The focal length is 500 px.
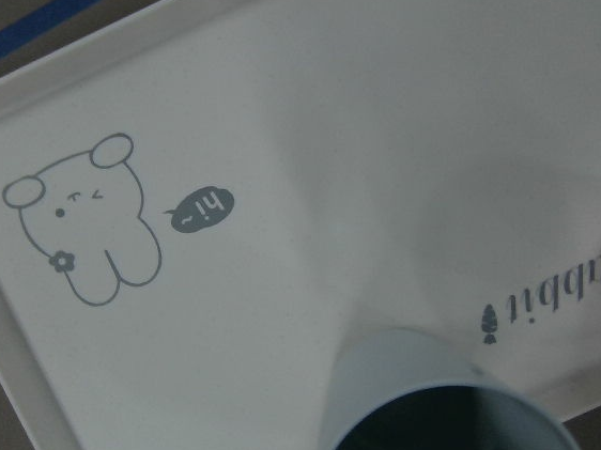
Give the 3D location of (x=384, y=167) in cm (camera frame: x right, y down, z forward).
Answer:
(3.5, -2.4, 20.8)

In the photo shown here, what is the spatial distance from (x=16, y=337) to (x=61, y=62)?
11.7cm

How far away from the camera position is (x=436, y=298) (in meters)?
0.213

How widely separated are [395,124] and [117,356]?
154 millimetres

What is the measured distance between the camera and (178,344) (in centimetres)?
21.3

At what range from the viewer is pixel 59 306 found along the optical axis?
0.212 m

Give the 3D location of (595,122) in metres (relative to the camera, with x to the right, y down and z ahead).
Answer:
(0.123, -0.043, 0.207)

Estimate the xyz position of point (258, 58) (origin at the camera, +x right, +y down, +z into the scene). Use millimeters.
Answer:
(-17, -69, 203)

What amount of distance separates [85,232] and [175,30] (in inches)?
3.62

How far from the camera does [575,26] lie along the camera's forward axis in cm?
20.4

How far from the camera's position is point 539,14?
20.3cm

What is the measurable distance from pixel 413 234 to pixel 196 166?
3.76 inches

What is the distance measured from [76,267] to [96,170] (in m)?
0.042

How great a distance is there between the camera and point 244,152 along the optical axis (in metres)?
0.207

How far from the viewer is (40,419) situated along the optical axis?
0.691 ft

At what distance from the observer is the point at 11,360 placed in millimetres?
209

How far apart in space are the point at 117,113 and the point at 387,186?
0.382 ft

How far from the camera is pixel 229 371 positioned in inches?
8.45
